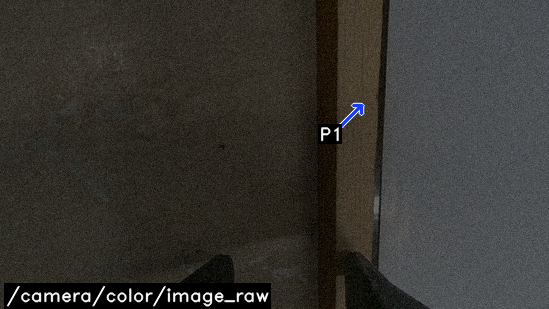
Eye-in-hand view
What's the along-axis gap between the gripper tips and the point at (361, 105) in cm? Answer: 2.7
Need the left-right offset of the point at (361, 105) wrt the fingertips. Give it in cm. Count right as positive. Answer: 2.4
